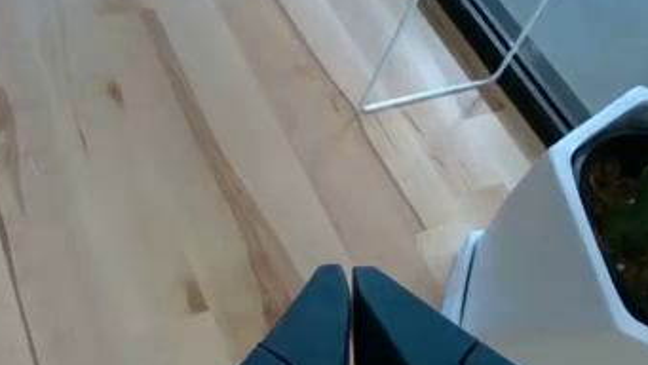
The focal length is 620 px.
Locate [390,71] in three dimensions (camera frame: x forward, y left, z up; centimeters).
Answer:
(45.7, -4.8, 8.1)

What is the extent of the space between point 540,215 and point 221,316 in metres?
0.167

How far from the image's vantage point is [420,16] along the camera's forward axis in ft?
1.644

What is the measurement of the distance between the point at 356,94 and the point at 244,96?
3.15 inches

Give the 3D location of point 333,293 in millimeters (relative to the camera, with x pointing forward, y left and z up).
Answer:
(92, -1, -17)

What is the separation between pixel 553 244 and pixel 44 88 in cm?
30.1

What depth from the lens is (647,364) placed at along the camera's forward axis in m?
0.224

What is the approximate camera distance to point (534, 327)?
263 mm

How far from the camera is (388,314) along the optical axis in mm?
85

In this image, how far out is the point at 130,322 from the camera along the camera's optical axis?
12.12 inches

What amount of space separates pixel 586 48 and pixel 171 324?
1.986 meters

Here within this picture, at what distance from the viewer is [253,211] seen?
14.24 inches

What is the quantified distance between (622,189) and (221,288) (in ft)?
0.656

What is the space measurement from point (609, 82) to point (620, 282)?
1.895 m

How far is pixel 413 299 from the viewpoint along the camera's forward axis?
9.0cm

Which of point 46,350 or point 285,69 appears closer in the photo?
point 46,350

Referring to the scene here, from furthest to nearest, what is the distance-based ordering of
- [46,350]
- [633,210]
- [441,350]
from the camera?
[46,350] > [633,210] > [441,350]

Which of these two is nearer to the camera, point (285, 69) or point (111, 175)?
point (111, 175)

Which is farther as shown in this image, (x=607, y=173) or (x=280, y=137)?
(x=280, y=137)

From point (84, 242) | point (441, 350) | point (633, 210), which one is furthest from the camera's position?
point (84, 242)

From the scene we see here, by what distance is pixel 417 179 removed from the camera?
0.407 meters

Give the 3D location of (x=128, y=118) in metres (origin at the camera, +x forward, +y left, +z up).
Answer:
(0.375, 0.120, 0.039)

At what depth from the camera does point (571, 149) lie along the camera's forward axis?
25.2cm
